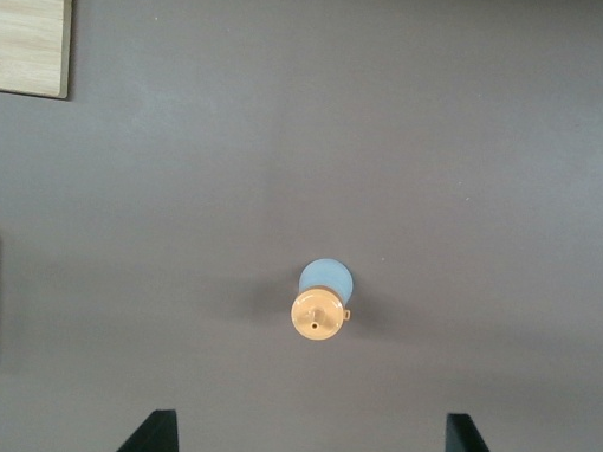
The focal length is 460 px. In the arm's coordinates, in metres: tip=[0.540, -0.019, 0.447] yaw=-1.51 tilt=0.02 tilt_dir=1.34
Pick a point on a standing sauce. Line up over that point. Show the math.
Standing sauce: at (321, 305)
Where the gripper would land: (342, 265)
Offset right in the picture: about -0.018 m
Offset up in the picture: about -0.020 m
Picture right, in the arm's axes = (cos(yaw), sin(yaw)) = (cos(-1.51), sin(-1.51)) = (0.061, -0.998)
Picture up, in the arm's axes = (-sin(yaw), cos(yaw)) = (0.998, 0.061)
Move = offset right * picture right + offset up * picture up = -0.018 * (0.061, -0.998) + (-0.020) * (0.998, 0.061) = (-0.021, 0.017) m
Target = tip + move = (0.540, -0.019) + (-0.021, 0.017) = (0.519, -0.002) m
Length of the move = sqrt((-0.021)^2 + 0.017^2) = 0.027 m
Lined up to begin with (within 0.02 m)? 0.027 >= 0.02, so no
